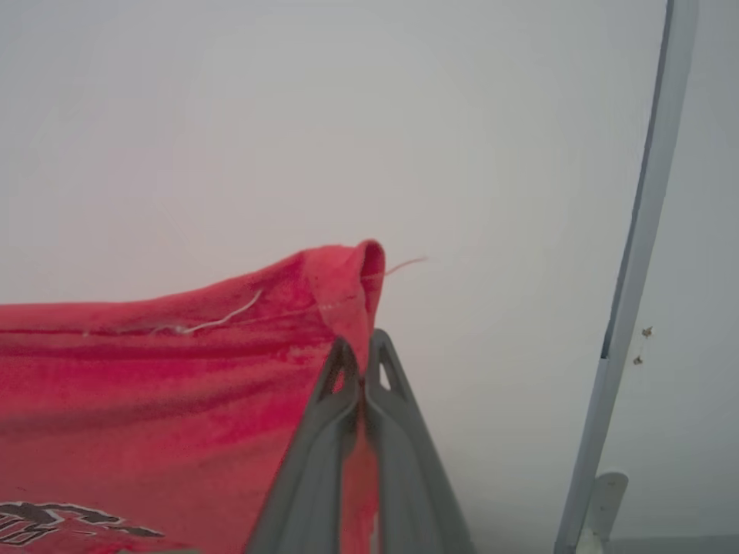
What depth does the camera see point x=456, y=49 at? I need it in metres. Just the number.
0.280
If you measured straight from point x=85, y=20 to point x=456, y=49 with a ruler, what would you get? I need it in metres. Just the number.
0.268
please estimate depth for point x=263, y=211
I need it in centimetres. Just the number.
29.3
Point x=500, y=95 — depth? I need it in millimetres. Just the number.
299
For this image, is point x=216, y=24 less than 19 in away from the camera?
yes
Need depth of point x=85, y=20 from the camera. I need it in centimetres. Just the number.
25.1
